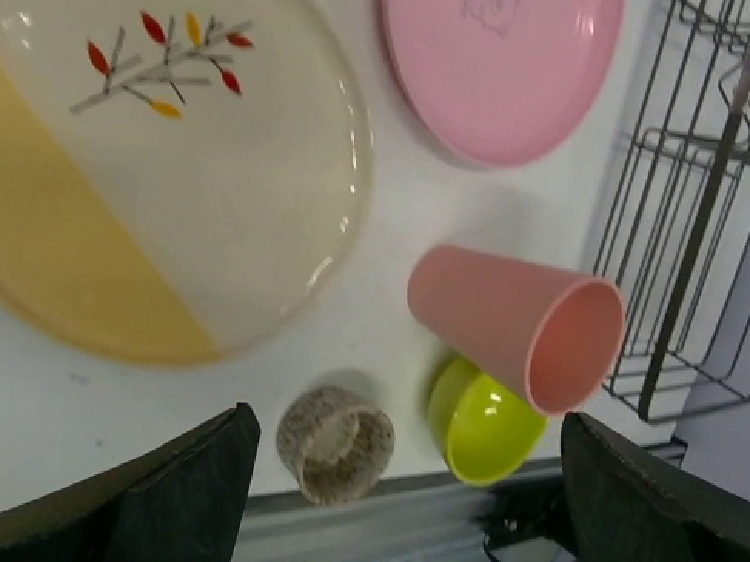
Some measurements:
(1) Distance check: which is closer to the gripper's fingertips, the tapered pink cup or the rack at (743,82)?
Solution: tapered pink cup
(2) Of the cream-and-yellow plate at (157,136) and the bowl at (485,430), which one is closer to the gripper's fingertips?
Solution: cream-and-yellow plate
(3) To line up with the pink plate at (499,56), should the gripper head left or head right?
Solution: right
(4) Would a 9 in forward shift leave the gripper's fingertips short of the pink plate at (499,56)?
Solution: Yes.
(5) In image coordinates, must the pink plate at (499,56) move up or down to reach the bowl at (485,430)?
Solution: down
